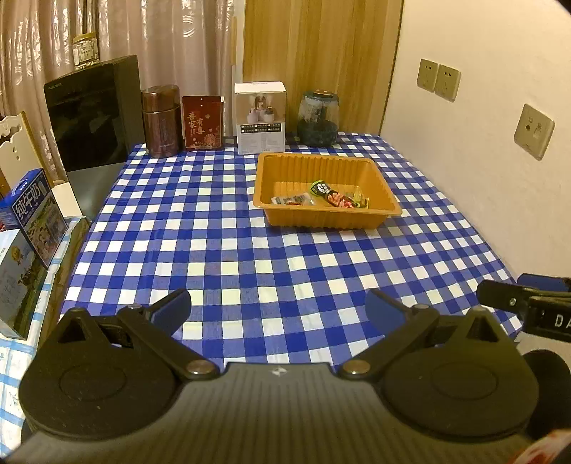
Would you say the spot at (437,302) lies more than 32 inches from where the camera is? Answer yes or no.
No

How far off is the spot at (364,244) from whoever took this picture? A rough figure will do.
19 inches

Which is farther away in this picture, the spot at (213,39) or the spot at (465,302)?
The spot at (213,39)

